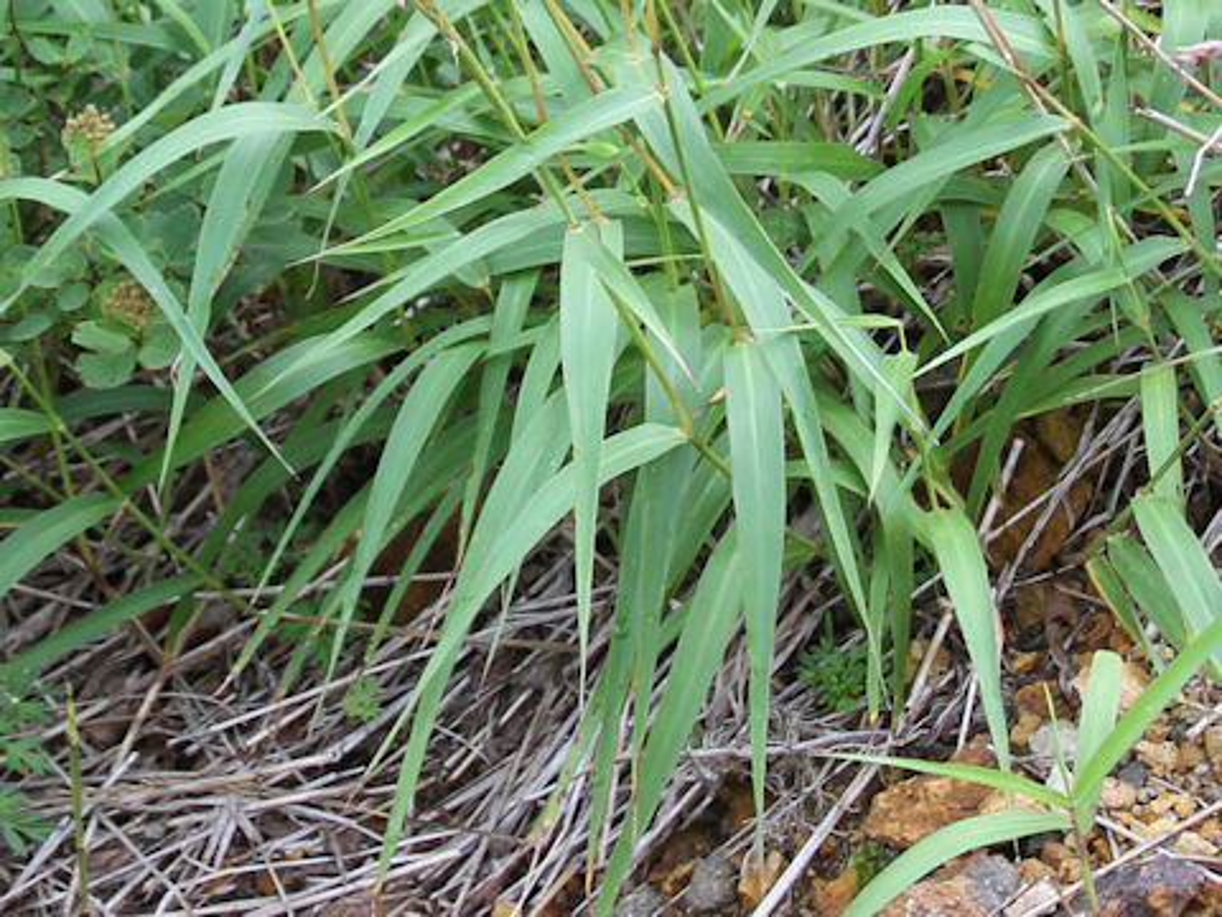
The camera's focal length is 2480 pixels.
Operator: What's the depth to the small stone at (927, 803)?
Robot: The camera is 101.8 centimetres from the small stone at (927, 803).
Operator: What's the depth to the point at (161, 780)?
Robot: The camera is 119.0 centimetres from the point at (161, 780).
Operator: What's the depth to the green leaf at (757, 520)?
Robot: The camera is 93.4 centimetres from the green leaf at (757, 520).
Operator: What's the depth to the small green shrub at (836, 673)?
Robot: The camera is 110.8 centimetres from the small green shrub at (836, 673).
Operator: What's the depth to the point at (535, 739)?
Robot: The camera is 117.4 centimetres from the point at (535, 739).
Operator: What's the depth to the point at (85, 255)?
Robot: The camera is 111.1 centimetres from the point at (85, 255).
